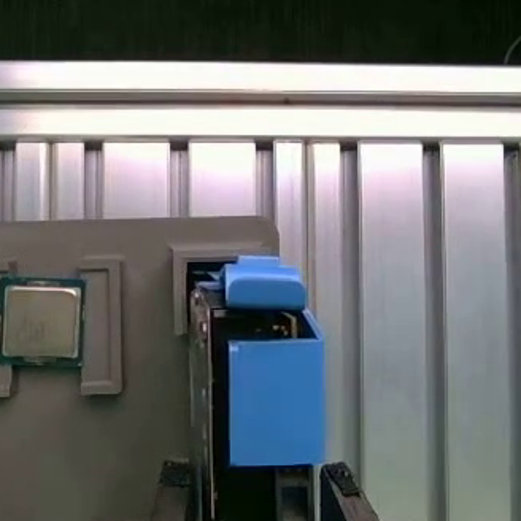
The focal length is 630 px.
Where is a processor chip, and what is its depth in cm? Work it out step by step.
Pixel: (38, 307)
Edges: (39, 365), (41, 279)
Size in the image = sqrt((41 - 39)**2 + (365 - 279)**2) = 86 px
Actual size ~ 3.6 cm
Distance = focal length * actual size / size in the image = 630 * 3.6 / 86 = 26.4 cm
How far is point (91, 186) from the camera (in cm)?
29.0
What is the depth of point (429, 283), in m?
0.30
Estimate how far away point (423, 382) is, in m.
0.29
